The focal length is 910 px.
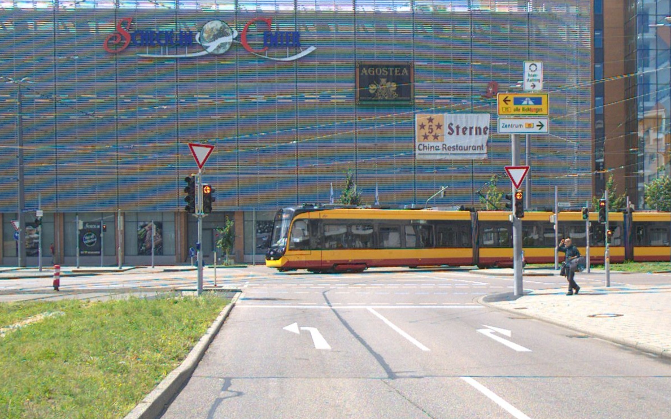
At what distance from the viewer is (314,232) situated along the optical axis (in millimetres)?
48526

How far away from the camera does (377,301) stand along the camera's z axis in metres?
26.3

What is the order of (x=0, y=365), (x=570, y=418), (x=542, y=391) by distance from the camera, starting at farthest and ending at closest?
(x=0, y=365), (x=542, y=391), (x=570, y=418)

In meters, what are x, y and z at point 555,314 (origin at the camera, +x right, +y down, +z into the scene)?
(4.97, 2.26, 20.32)

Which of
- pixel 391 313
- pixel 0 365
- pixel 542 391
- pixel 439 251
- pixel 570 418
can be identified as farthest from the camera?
pixel 439 251

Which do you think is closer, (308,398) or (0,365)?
(308,398)

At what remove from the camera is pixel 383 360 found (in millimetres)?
12854

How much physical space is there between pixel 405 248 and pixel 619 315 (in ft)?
105

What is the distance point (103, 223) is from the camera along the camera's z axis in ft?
244

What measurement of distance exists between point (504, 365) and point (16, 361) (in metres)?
6.38

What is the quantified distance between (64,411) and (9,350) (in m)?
4.96

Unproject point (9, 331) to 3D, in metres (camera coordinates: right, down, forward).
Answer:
(-5.66, 2.02, 16.05)

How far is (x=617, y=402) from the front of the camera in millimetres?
9259

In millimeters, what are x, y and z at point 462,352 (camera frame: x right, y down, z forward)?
(1926, 2078, 13737)

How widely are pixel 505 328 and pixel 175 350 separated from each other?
7591 mm

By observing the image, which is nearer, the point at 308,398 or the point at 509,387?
the point at 308,398

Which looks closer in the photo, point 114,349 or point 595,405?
point 595,405

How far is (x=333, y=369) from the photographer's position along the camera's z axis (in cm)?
1171

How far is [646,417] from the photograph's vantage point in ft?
27.4

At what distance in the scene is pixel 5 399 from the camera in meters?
8.51

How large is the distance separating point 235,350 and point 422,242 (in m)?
38.7

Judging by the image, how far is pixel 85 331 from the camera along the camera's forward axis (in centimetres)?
1556

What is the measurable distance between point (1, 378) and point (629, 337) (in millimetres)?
10319
